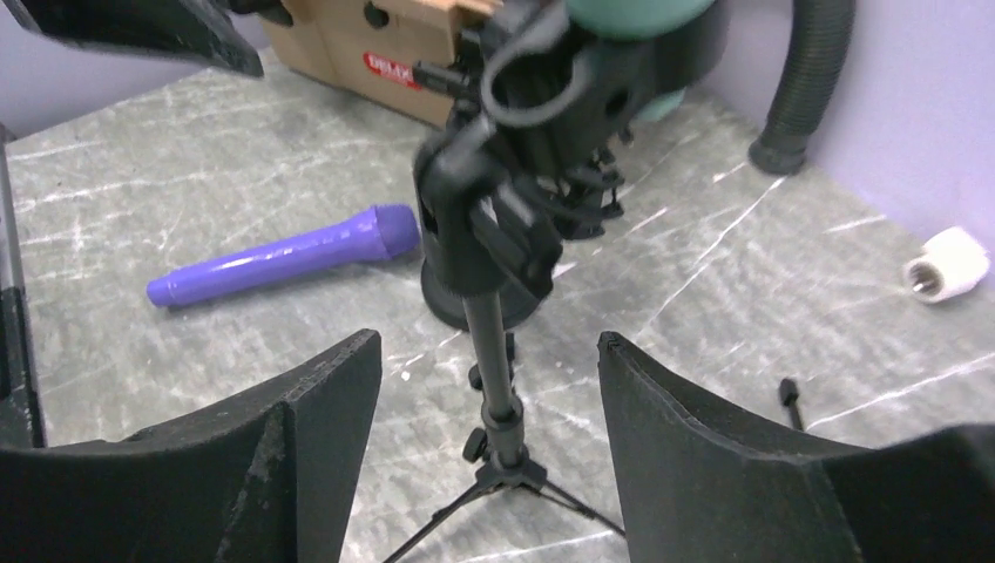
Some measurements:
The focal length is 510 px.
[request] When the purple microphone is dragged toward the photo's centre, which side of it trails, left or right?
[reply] left
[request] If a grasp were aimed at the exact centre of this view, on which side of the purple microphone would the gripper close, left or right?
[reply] right
